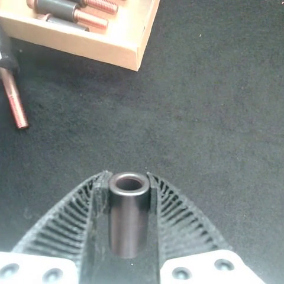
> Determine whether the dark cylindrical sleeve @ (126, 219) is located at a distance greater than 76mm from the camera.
yes
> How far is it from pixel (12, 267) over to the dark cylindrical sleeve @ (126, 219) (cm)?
5.5cm
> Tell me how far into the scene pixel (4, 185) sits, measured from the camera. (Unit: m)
0.234m from the camera.
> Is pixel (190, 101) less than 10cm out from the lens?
no
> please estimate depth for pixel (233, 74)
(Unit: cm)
Maybe 24.8cm.
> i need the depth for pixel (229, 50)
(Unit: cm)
It's roughly 25.2cm from the lens.
